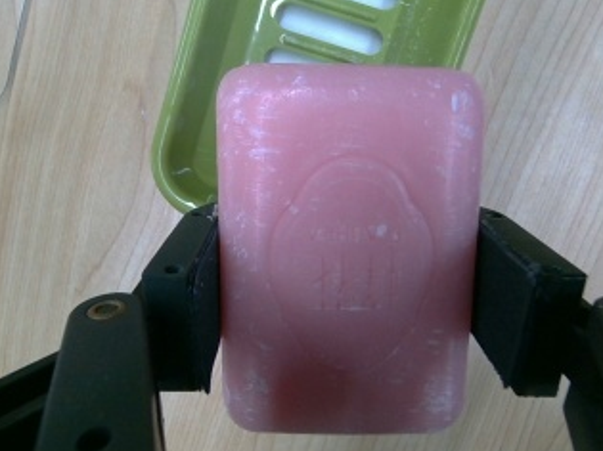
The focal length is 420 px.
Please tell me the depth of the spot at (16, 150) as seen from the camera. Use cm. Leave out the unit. 18.3
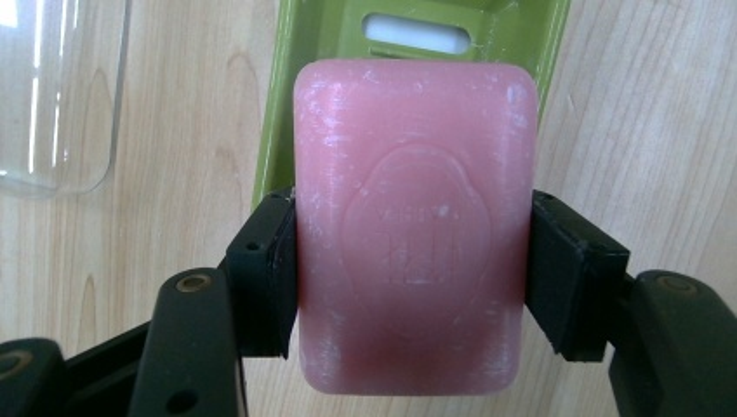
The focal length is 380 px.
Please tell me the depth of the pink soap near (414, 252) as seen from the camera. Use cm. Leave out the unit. 7.7
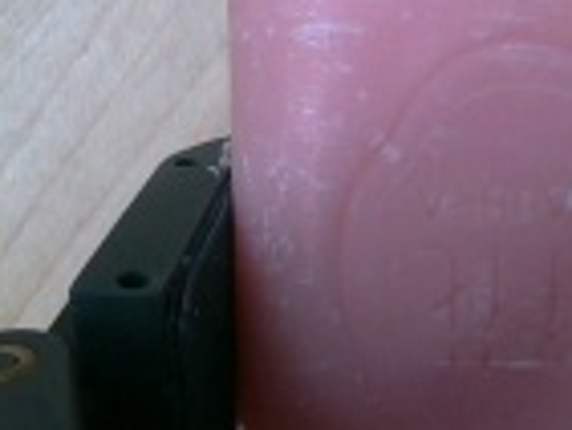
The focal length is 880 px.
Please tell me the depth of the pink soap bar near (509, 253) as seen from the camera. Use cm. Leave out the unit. 7.5
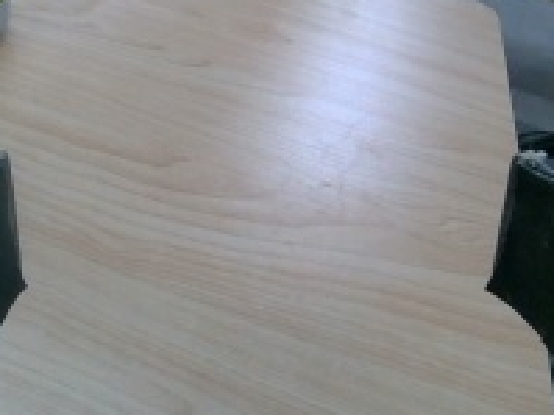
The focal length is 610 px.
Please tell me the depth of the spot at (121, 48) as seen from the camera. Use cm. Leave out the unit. 38.0
